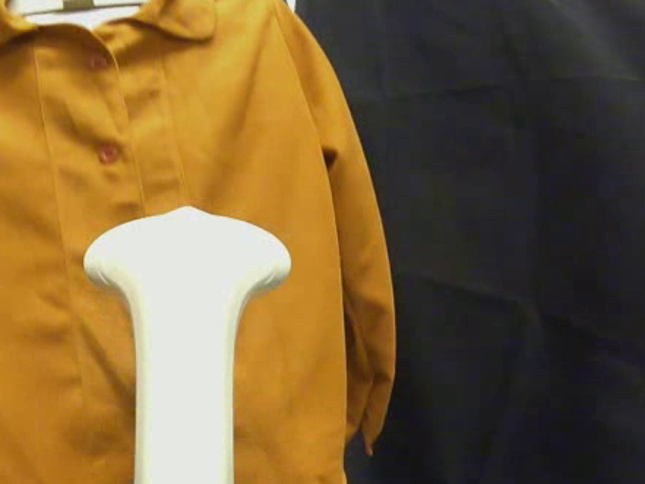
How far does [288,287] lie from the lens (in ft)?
1.33

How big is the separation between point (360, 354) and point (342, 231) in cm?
14.8

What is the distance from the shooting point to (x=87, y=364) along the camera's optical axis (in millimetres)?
322

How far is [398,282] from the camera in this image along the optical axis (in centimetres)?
86.6

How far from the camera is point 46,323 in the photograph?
1.019 feet

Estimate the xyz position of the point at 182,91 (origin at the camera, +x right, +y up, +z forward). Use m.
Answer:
(-0.107, 0.153, 0.382)

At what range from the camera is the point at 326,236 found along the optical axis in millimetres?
425

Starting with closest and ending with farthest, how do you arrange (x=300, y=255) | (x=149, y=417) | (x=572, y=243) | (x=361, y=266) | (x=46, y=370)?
(x=149, y=417) < (x=46, y=370) < (x=300, y=255) < (x=361, y=266) < (x=572, y=243)

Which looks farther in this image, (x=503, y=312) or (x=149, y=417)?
(x=503, y=312)

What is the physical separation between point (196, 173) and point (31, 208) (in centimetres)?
13.4

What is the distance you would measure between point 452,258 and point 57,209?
60.7 centimetres

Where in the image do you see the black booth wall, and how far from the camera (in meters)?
(555, 262), 0.621 meters

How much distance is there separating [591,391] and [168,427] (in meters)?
0.63

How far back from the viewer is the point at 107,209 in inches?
13.50

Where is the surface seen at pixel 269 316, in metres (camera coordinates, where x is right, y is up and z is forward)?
(-0.044, -0.071, 0.392)

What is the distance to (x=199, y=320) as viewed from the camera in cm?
13.9

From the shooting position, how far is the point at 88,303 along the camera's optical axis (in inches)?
12.88

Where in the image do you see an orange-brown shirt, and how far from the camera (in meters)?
[60,262], 0.323 meters

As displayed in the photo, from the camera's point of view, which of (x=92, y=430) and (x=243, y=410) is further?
(x=243, y=410)

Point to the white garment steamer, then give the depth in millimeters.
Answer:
[183, 436], 113 millimeters
